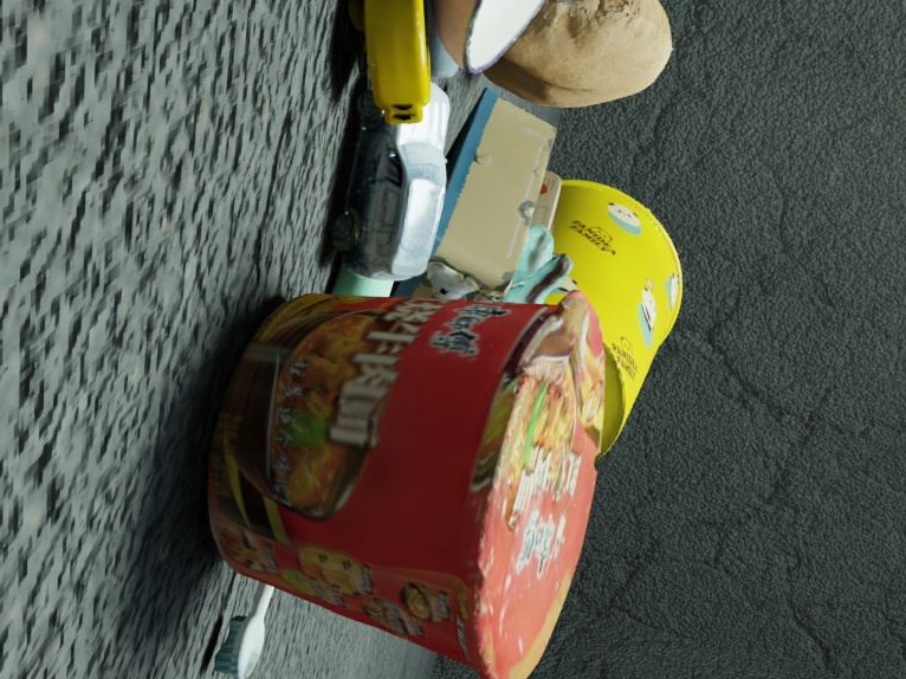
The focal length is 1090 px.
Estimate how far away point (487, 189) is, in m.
0.65
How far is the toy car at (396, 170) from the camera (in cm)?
46.8
